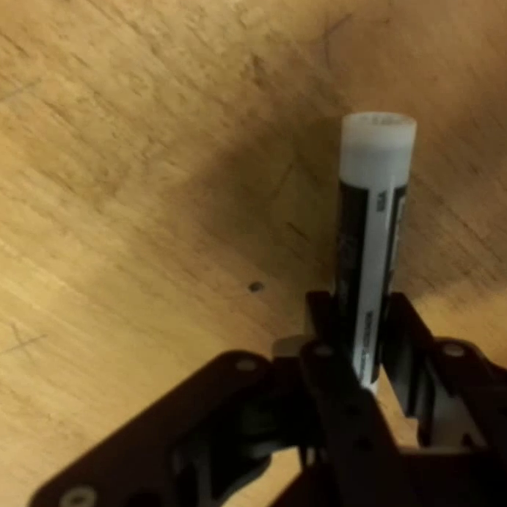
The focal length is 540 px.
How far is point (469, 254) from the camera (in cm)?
17.5
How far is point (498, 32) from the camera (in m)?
0.14
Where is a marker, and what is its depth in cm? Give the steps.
Location: (373, 229)
Endpoints: (338, 247), (396, 252)
Size in pixels = sqrt((396 - 338)**2 + (252 - 247)**2) = 58 px
Real size ~ 1.6 cm
Depth = focal length * real size / size in pixels = 540 * 1.6 / 58 = 14.9 cm
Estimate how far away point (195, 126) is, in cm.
15.4
